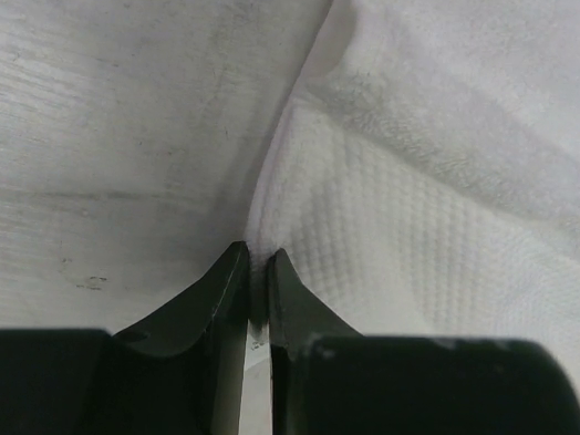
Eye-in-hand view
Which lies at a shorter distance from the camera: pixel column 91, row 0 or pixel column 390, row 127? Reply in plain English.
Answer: Pixel column 91, row 0 is the nearer one.
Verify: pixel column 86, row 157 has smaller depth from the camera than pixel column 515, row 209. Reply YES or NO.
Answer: YES.
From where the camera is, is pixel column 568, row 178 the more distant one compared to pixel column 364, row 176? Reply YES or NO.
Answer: YES.
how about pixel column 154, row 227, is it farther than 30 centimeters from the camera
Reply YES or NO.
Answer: NO.
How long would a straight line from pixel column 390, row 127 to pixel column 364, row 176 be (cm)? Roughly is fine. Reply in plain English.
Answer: Roughly 2 centimeters.
